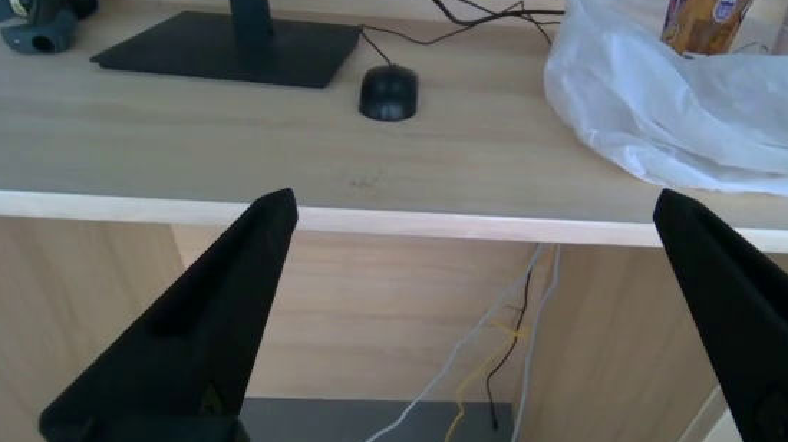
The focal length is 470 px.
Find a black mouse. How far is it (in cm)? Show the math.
Location: (389, 98)
Edges: (361, 91), (416, 94)
Span in the image = √((416 - 361)² + (94 - 91)²) = 55 px
Real span ≈ 4.6 cm
Depth = focal length · real span / span in the image = 470 · 4.6 / 55 = 39.3 cm
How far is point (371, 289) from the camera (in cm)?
92.2
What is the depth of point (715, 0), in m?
0.370
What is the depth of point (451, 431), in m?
1.069
